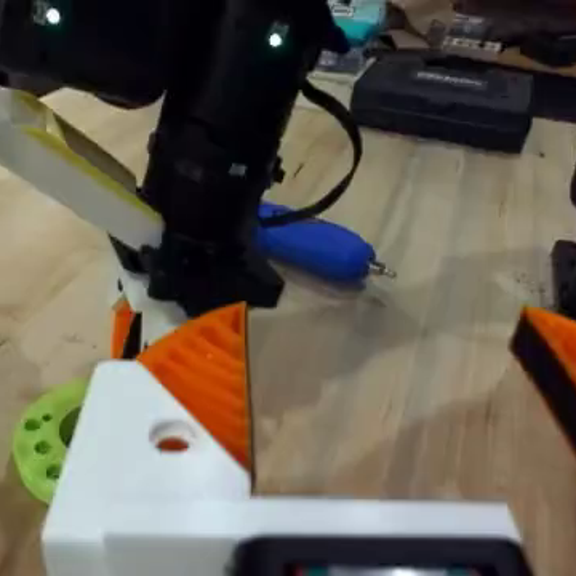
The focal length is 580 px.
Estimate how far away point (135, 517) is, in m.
0.072
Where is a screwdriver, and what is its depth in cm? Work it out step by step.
Pixel: (312, 245)
Edges: (318, 275), (338, 224)
Size in the image = sqrt((338 - 318)**2 + (275 - 224)**2) = 55 px
True size ~ 4.9 cm
Distance = focal length * true size / size in the image = 580 * 4.9 / 55 = 51.7 cm
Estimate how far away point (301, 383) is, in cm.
40.4
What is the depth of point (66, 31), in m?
0.211
